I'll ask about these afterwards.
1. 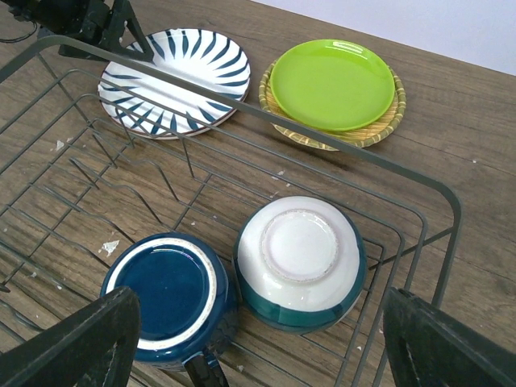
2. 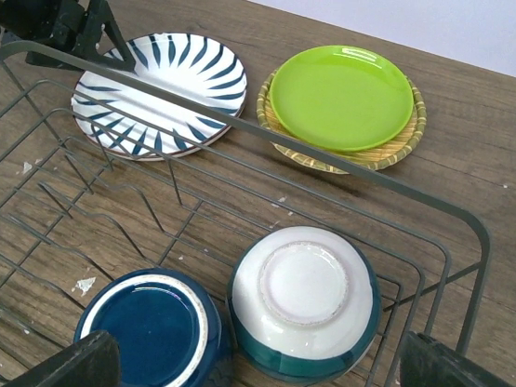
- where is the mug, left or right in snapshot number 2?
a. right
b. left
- b
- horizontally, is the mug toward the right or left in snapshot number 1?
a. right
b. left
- b
